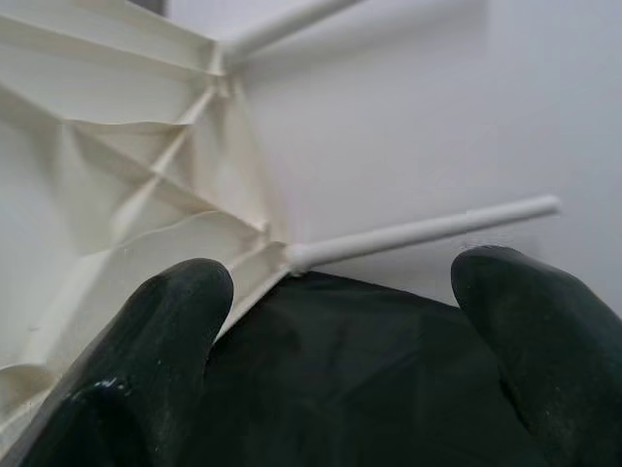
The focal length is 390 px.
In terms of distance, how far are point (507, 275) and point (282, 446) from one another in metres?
0.281

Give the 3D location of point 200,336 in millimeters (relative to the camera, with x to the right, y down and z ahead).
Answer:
(-21, 22, 78)

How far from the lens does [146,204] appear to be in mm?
334

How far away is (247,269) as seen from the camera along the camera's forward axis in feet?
1.585

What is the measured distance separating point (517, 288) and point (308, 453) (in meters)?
0.281

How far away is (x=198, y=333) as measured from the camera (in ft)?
0.251

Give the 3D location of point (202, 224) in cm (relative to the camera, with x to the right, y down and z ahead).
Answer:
(-11.1, -0.1, 41.3)

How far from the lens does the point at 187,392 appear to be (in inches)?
2.82

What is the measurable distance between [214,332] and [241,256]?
0.402 m

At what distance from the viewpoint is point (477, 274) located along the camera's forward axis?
9.1 cm

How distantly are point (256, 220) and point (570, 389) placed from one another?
0.491 m

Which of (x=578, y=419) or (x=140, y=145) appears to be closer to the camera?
(x=578, y=419)

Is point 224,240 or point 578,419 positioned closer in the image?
point 578,419

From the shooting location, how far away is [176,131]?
40.0cm

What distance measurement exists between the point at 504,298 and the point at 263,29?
53.1 centimetres

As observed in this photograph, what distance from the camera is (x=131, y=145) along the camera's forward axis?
1.114ft

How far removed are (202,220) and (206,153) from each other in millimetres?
83

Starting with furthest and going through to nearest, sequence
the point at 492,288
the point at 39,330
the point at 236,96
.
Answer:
the point at 236,96, the point at 39,330, the point at 492,288

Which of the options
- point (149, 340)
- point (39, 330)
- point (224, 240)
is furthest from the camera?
point (224, 240)

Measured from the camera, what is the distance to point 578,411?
62 mm

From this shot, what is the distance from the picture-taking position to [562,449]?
64 millimetres

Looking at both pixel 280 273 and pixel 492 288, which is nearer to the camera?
pixel 492 288

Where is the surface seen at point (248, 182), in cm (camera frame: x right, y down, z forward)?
(-8.4, -5.8, 54.3)
